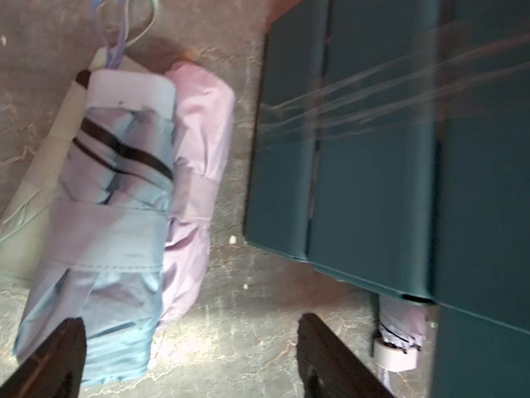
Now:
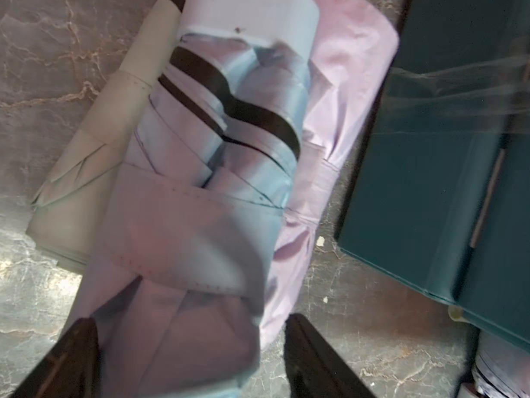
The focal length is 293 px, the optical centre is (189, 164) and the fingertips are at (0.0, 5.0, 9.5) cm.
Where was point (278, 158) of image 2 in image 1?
[151, 178]
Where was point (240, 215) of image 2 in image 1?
[130, 218]
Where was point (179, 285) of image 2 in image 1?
[94, 269]
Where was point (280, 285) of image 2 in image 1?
[180, 267]
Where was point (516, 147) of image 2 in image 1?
[322, 148]
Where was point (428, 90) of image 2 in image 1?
[278, 117]
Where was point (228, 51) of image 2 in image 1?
[115, 117]
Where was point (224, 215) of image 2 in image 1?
[120, 219]
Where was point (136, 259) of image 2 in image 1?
[64, 258]
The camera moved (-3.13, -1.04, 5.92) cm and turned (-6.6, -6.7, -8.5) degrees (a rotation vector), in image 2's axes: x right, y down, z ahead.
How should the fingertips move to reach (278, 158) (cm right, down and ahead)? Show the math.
Same point in image 1: (151, 178)
Lens distortion: small
With the camera's turn undone = (151, 178) rotated by (6.6, 6.7, 8.5) degrees = (186, 141)
Disparity in x = 186 - 278 = -92 px
Pixels from centre = 186 - 189 = -3 px
Depth = (focal length × move right - pixels from centre × move ahead) / disparity = (293 × (-3.13) - (-3) × 5.92) / (-92) = (-917.09 - (-17.76)) / (-92) = -899.33 / (-92) = 9.8 cm
Right of the camera = (x - centre x) × depth / focal length = (278 - 189) × 9.8 / 293 = 3.0 cm
Down from the camera = (y - centre y) × depth / focal length = (158 - 164) × 9.8 / 293 = -0.2 cm
From the fingertips = (right, down, depth) - fingertips = (3.0, -0.2, 9.8) - (0.0, 5.0, 9.5) = (3.0, -5.2, 0.3) cm
Between the fingers? no
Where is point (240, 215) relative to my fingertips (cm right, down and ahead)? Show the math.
Same point in image 1: (130, 218)
Lens distortion: small
With the camera's turn undone = (130, 218) rotated by (6.6, 6.7, 8.5) degrees = (161, 177)
Disparity in x = 161 - 240 = -79 px
Pixels from centre = 161 - 189 = -28 px
Depth = (focal length × move right - pixels from centre × move ahead) / disparity = (293 × (-3.13) - (-28) × 5.92) / (-79) = (-917.09 - (-165.76)) / (-79) = -751.33 / (-79) = 9.5 cm
Right of the camera ≈ 1.6 cm
Down from the camera ≈ 1.5 cm
From the fingertips = (right, down, depth) - fingertips = (1.6, 1.5, 9.5) - (0.0, 5.0, 9.5) = (1.6, -3.5, 0.0) cm
Between the fingers? no
